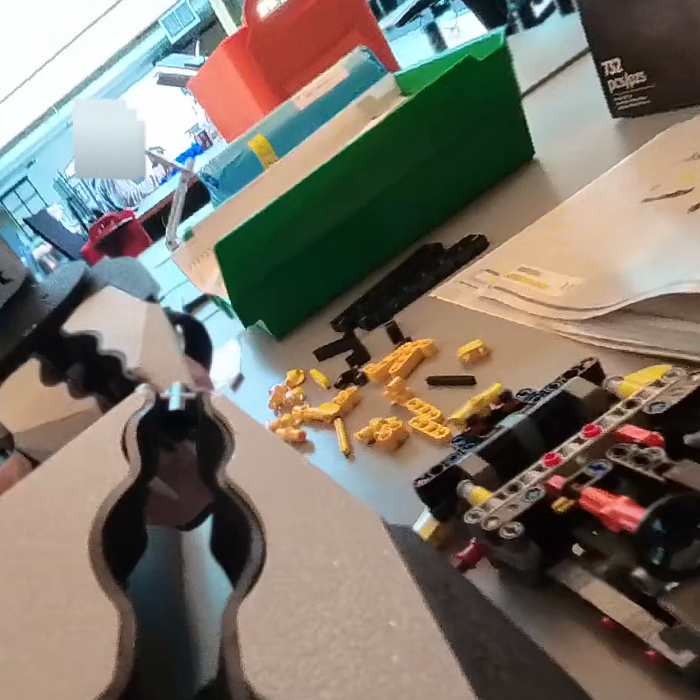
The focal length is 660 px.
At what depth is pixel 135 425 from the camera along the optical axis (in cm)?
11.3

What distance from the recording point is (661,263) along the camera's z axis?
37.4cm

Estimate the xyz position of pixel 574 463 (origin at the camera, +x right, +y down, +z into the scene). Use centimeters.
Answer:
(7.2, 4.1, 24.6)

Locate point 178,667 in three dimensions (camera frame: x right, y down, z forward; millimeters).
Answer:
(-73, 138, 262)

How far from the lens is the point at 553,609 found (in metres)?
0.23

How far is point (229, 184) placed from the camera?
1.29 meters

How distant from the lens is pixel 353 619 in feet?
0.26

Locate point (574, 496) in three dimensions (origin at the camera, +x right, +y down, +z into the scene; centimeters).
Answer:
(6.6, 4.7, 22.2)

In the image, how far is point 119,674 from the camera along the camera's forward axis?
0.06 m

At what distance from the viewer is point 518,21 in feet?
11.84

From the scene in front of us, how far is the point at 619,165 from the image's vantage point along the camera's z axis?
530 mm

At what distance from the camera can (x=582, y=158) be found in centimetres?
58.1
